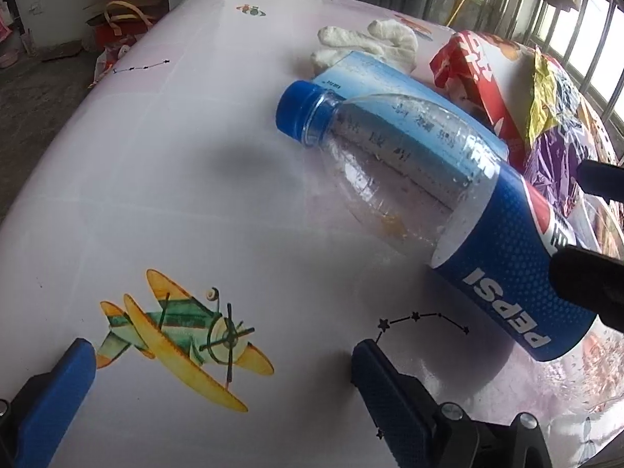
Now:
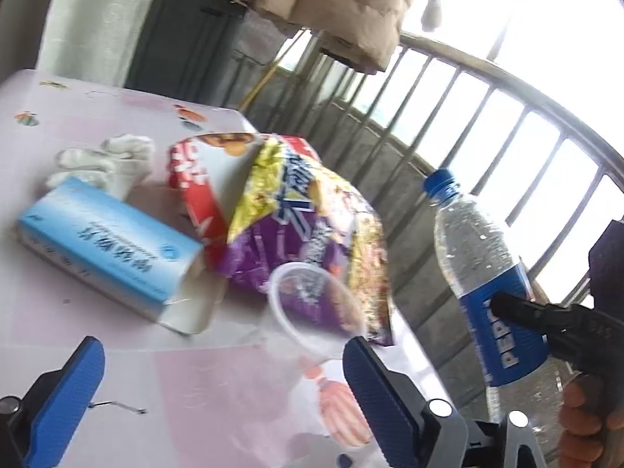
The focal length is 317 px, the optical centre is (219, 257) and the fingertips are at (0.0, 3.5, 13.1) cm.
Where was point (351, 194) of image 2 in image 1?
[599, 129]
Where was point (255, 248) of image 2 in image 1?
[546, 161]
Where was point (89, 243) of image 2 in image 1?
[408, 120]
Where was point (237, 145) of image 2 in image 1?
[509, 49]
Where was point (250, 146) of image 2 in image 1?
[519, 53]
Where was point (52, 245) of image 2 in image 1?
[360, 117]
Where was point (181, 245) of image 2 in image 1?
[491, 140]
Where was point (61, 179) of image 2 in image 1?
[334, 55]
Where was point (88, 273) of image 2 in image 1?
[406, 155]
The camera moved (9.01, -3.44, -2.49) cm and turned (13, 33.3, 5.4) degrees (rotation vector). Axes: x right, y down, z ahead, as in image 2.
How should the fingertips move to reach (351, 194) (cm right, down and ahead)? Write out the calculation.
Same point in image 1: (599, 129)
Lens distortion: too large to triangulate
Depth by eye ≈ 32.4 cm
Right of the camera ≈ 14.5 cm
Down from the camera ≈ -6.9 cm
From the fingertips = (right, down, depth) - fingertips = (14.5, -6.9, 32.4) - (0.0, 3.5, 13.1) = (14.5, -10.4, 19.3) cm
Between the fingers? no
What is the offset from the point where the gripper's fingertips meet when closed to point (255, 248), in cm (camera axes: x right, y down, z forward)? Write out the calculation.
Same point in image 1: (546, 161)
Lens distortion: too large to triangulate
Depth by eye ≈ 26.7 cm
Right of the camera = (x - centre x) · depth / focal length = (255 - 219) · 26.7 / 317 = 3.0 cm
Down from the camera = (y - centre y) · depth / focal length = (248 - 257) · 26.7 / 317 = -0.8 cm
From the fingertips = (right, down, depth) - fingertips = (3.0, -0.8, 26.7) - (0.0, 3.5, 13.1) = (3.0, -4.3, 13.6) cm
Between the fingers? no
